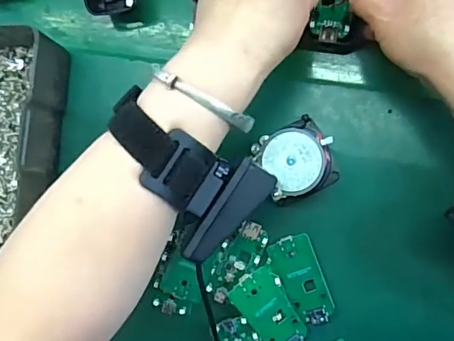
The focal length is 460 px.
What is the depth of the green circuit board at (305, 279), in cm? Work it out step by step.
Edges: (284, 237), (318, 324)
Real size ≈ 6.7 cm
Size in pixels = √((318 − 284)² + (324 − 237)²) = 93 px
Distance = focal length × real size ÷ size in pixels = 460 × 6.7 ÷ 93 = 33.1 cm
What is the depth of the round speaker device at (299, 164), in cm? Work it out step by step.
Edges: (264, 170), (331, 136)
Real size ≈ 5.2 cm
Size in pixels = √((331 − 264)² + (170 − 136)²) = 75 px
Distance = focal length × real size ÷ size in pixels = 460 × 5.2 ÷ 75 = 31.9 cm
